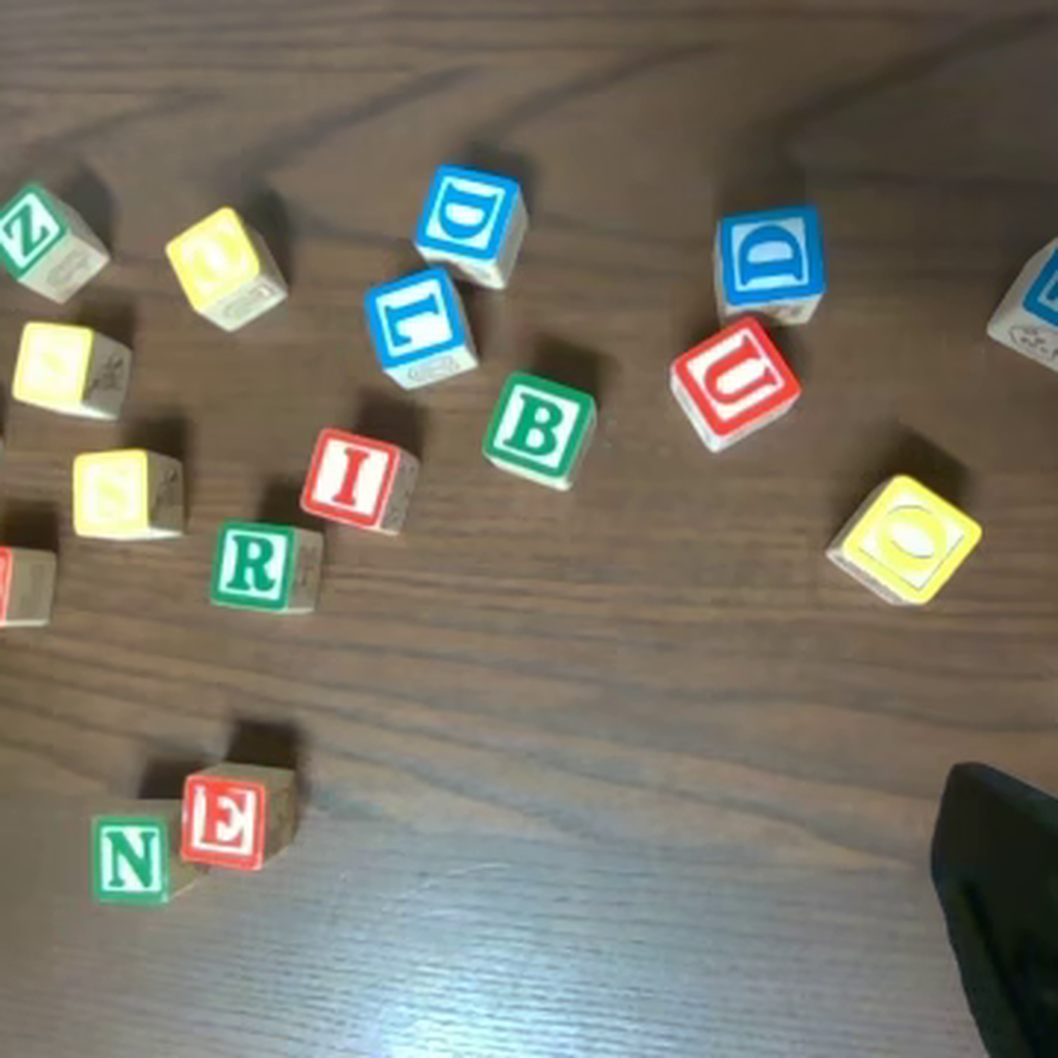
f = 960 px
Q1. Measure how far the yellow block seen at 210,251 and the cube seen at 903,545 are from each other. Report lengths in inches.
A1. 10.1 inches

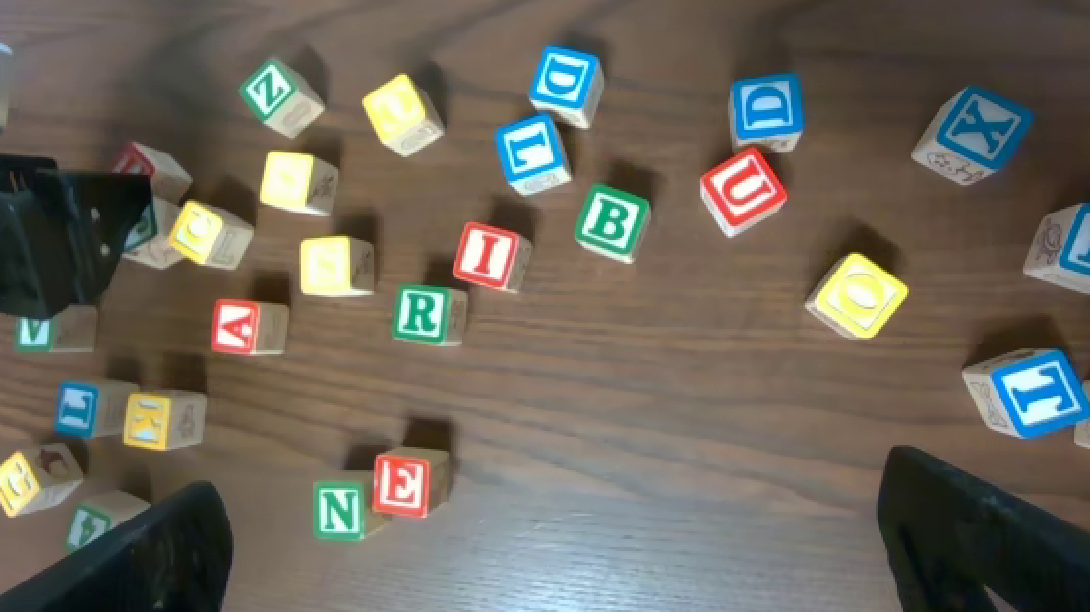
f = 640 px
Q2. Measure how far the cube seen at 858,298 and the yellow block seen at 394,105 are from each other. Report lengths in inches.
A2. 10.0 inches

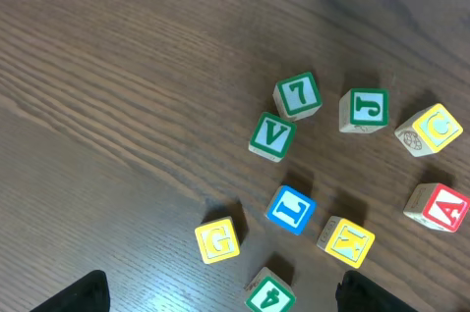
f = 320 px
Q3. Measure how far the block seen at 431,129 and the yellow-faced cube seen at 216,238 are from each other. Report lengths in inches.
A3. 7.5 inches

